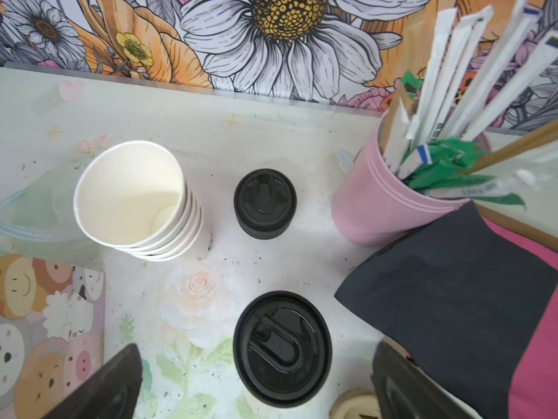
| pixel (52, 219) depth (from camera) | 0.350 meters. |
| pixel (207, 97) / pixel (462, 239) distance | 0.460 meters. |
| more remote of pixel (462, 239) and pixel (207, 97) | Pixel (207, 97). |
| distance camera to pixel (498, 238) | 0.330 meters. |
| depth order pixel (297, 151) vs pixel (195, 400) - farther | Pixel (297, 151). |
